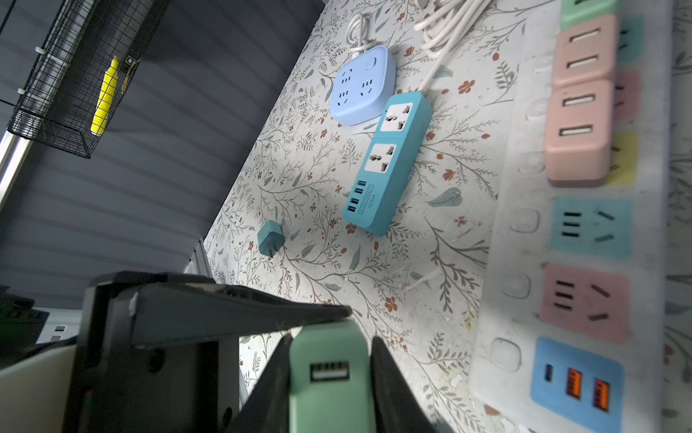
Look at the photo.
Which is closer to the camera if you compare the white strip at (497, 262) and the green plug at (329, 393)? the green plug
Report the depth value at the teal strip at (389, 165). around 269 millimetres
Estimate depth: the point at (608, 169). around 136 millimetres
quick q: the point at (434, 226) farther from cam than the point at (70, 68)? nope
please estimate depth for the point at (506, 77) around 242 millimetres
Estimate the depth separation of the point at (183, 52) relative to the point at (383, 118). around 245 millimetres
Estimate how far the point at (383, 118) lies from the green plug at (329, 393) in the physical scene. around 284 millimetres
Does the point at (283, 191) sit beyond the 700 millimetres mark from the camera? nope
